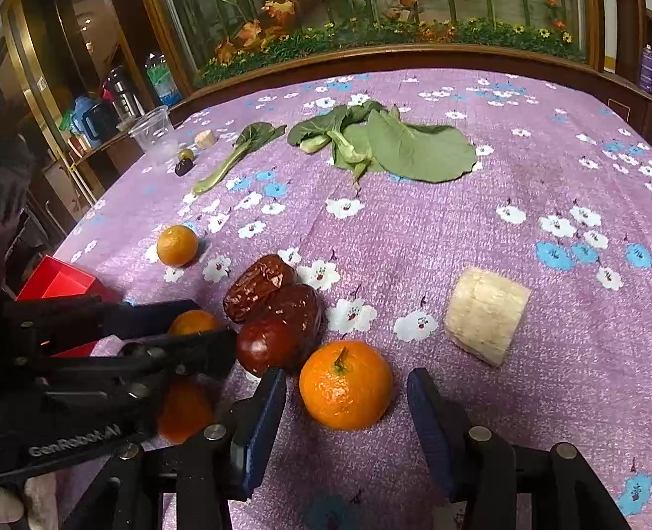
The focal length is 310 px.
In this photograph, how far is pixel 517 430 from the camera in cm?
9.3

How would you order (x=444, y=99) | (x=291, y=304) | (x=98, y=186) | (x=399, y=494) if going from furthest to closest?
(x=98, y=186) → (x=444, y=99) → (x=291, y=304) → (x=399, y=494)

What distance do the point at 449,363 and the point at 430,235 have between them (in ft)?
0.273

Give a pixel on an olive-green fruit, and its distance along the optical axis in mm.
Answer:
(186, 154), 376 mm

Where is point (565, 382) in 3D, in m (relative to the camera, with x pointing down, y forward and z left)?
(0.051, 0.099, -0.109)

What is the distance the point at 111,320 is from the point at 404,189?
0.686 feet

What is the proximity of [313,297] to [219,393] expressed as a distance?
6.9cm

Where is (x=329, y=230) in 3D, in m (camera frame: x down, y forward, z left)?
(-0.023, 0.202, -0.002)

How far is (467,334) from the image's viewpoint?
111mm

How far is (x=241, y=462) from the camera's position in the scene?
0.206 feet

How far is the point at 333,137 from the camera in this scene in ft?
0.923

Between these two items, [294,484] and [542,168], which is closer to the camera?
[294,484]

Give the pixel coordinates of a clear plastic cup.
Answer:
[153,133]

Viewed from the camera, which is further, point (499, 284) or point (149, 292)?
point (149, 292)

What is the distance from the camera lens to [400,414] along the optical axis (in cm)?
11.3

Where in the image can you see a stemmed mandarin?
(345,384)

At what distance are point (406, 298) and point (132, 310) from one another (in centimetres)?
14.8

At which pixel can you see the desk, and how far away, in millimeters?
[572,299], 124 millimeters

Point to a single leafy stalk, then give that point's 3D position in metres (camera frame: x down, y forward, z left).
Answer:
(234, 156), at (-0.127, 0.327, 0.106)

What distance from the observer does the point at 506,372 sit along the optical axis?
0.112 meters

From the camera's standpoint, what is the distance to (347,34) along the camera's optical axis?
96.6 centimetres

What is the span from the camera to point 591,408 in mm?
85
